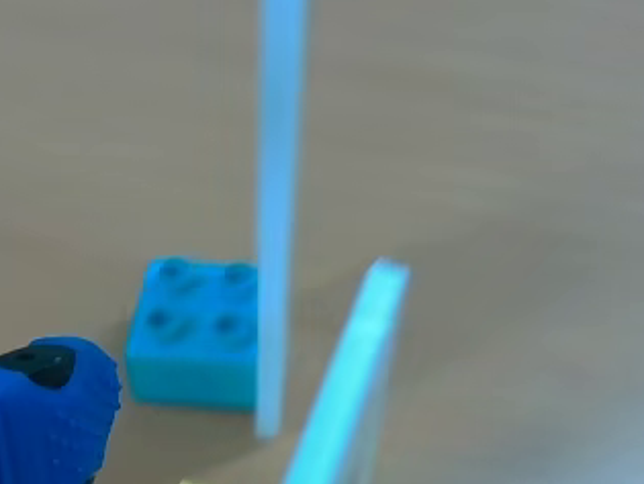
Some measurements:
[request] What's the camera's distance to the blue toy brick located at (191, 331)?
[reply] approx. 17.5 centimetres
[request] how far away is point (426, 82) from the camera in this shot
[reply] approx. 29.5 centimetres
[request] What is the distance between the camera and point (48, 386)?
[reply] approx. 9.9 centimetres
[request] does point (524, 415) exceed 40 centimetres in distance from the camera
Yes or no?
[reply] no
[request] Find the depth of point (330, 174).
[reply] approx. 25.4 centimetres
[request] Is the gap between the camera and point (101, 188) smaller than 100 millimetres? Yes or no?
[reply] no
